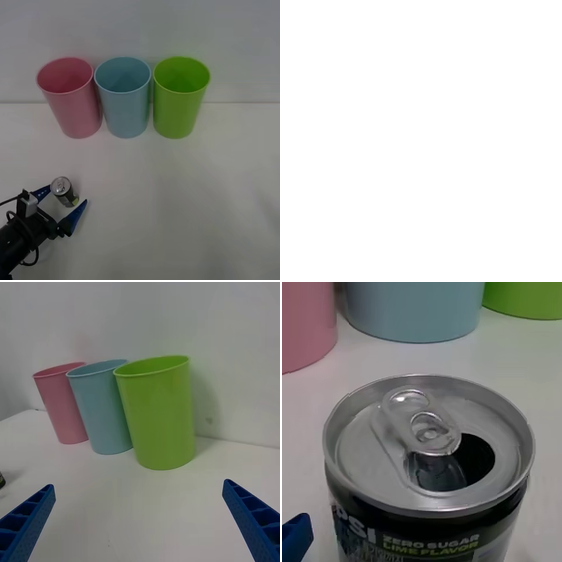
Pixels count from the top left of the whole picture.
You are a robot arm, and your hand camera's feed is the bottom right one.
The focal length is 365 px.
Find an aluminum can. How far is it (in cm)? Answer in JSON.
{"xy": [427, 529], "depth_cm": 7.5}
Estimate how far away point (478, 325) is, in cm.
41.1
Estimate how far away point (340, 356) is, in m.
0.329
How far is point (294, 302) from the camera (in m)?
0.275
